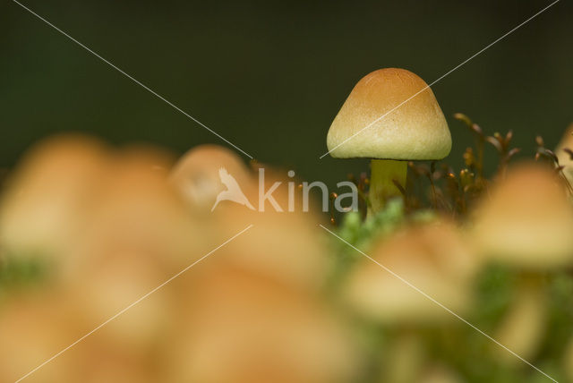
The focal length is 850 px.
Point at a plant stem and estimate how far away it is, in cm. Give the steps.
Position in the image: (385, 182)
Opposite edges: (370, 215), (395, 160)
Apparent span = √((395 − 370)² + (215 − 160)²) = 60 px
Physical span ≈ 1.0 cm
Distance = focal length × physical span / apparent span = 850 × 1.0 / 60 = 14.2 cm
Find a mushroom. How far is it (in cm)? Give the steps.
Position in the image: (389, 129)
Opposite edges: (372, 209), (409, 72)
Apparent span = √((409 − 372)² + (209 − 72)²) = 142 px
Physical span ≈ 2.3 cm
Distance = focal length × physical span / apparent span = 850 × 2.3 / 142 = 13.8 cm
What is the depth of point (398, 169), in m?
0.148
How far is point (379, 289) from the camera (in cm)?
5.4
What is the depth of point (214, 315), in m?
0.050
